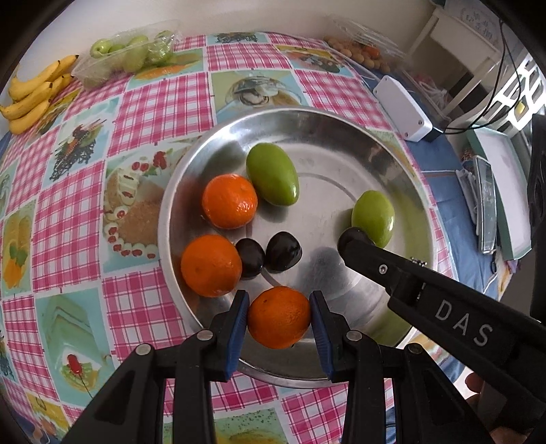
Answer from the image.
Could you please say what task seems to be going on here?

The gripper seems to be picking up or placing an orange fruit in a metal bowl.

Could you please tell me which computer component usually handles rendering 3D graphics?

The graphics card (GPU)

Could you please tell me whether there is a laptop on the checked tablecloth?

No, there isn't.

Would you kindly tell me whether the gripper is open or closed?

Partly open, around an orange fruit

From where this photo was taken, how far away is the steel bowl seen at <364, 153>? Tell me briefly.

The depth is 0.194 metres.

